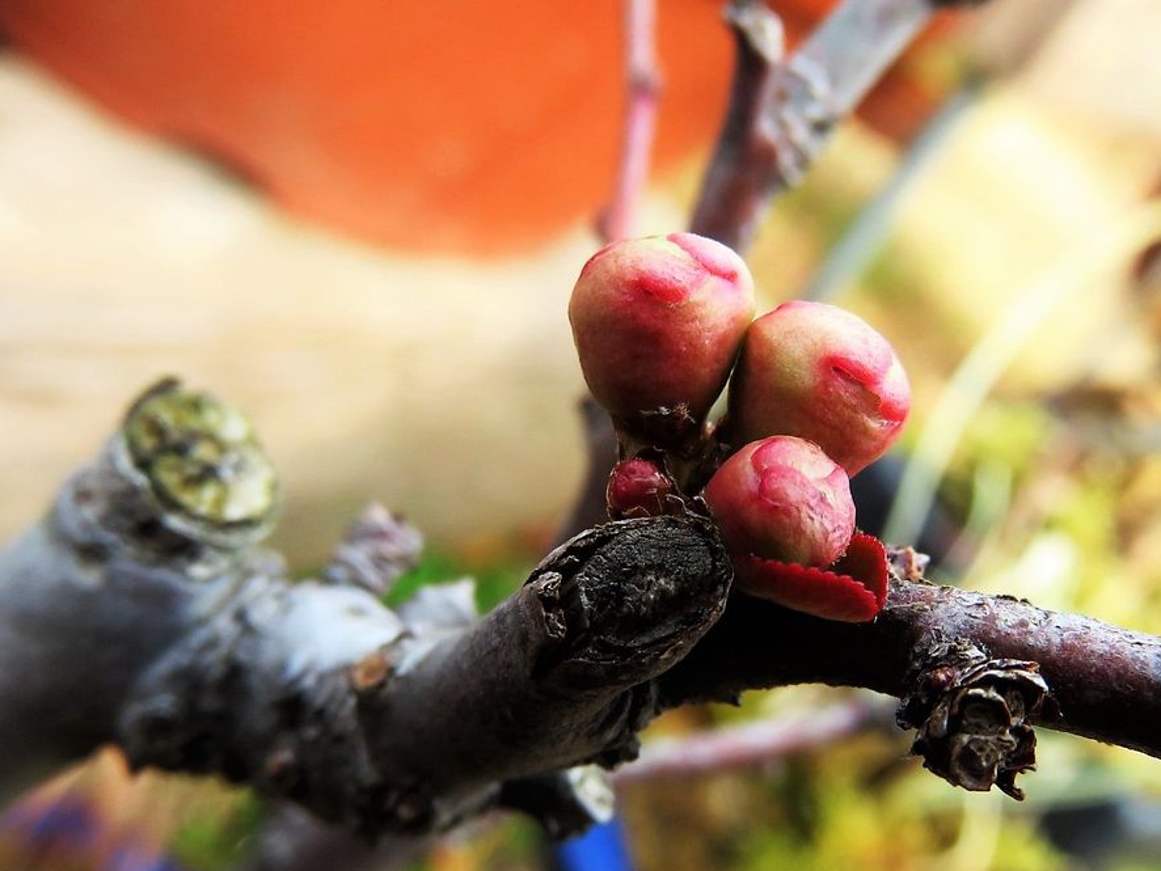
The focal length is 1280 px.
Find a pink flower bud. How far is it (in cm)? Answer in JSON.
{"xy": [661, 322], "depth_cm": 4.9}
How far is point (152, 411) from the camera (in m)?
0.077
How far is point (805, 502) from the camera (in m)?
0.047
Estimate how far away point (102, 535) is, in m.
0.077
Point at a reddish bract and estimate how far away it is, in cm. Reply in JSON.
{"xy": [823, 584], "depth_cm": 4.7}
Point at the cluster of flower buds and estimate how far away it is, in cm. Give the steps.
Position in the image: (768, 419)
Opposite edges: (608, 245), (882, 604)
Size in pixels = √((882 − 608)² + (604 − 245)²) = 452 px
Actual size ≈ 1.8 cm
Distance from the camera = focal length × actual size / size in pixels = 1280 × 1.8 / 452 = 5.1 cm
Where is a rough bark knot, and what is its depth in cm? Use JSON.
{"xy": [975, 717], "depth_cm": 4.6}
